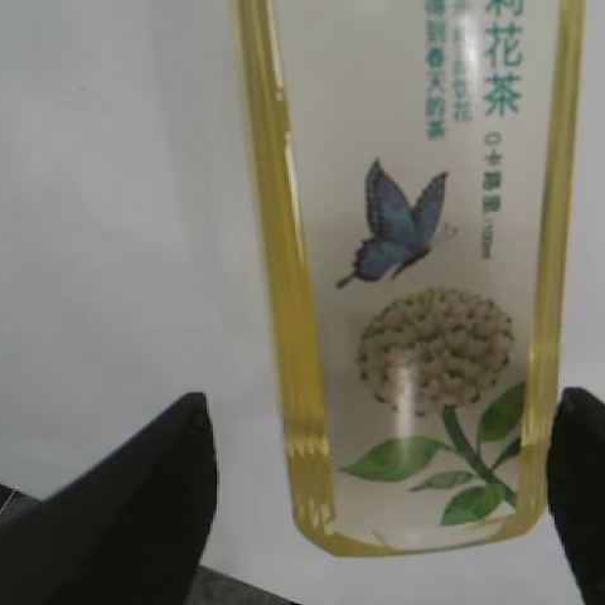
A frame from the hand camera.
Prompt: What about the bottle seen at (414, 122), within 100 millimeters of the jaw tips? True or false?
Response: true

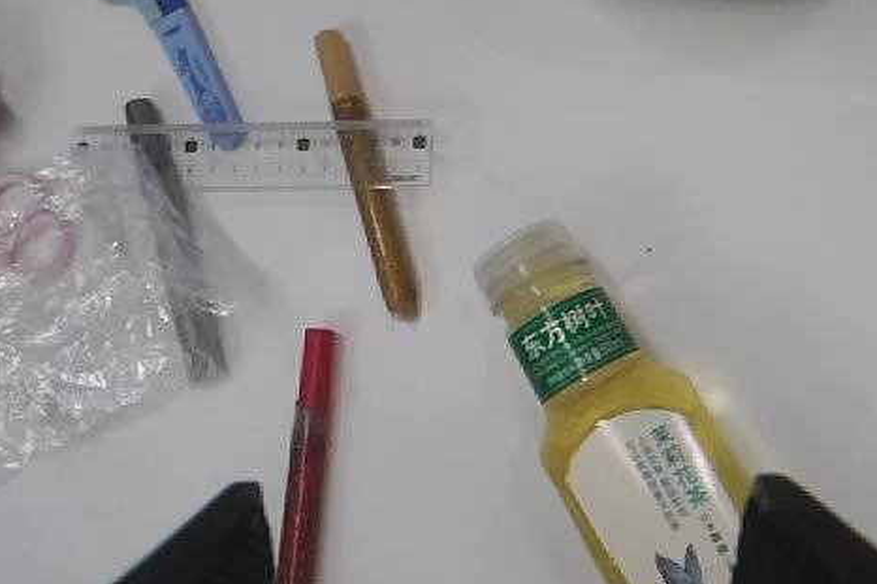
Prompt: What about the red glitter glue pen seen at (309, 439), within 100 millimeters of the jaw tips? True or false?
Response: false

